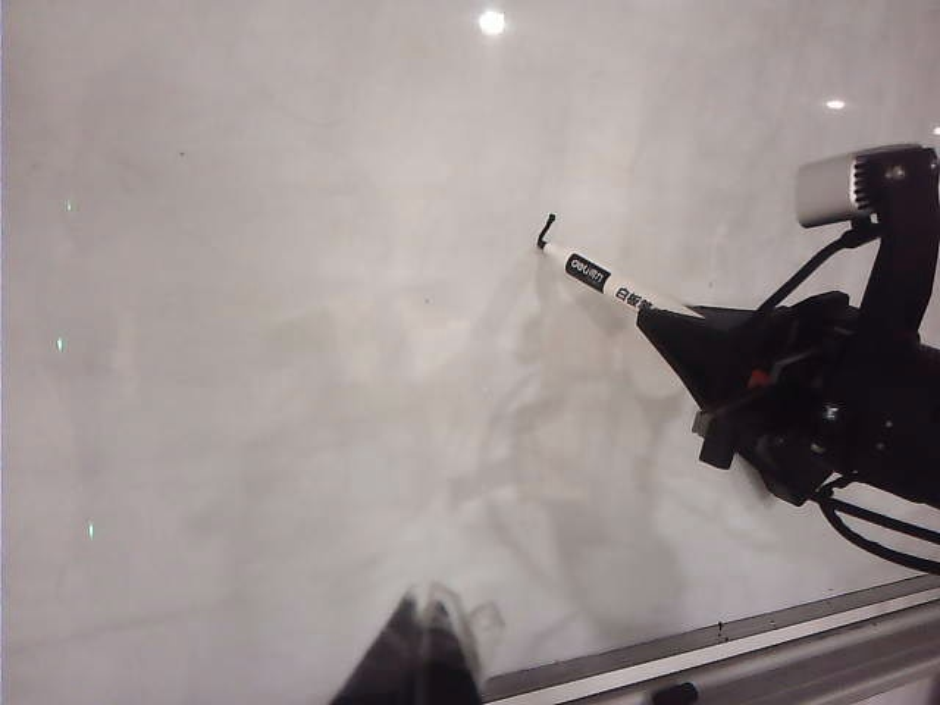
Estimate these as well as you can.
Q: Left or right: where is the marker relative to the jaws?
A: Right.
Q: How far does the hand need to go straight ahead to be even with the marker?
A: 10.9 inches.
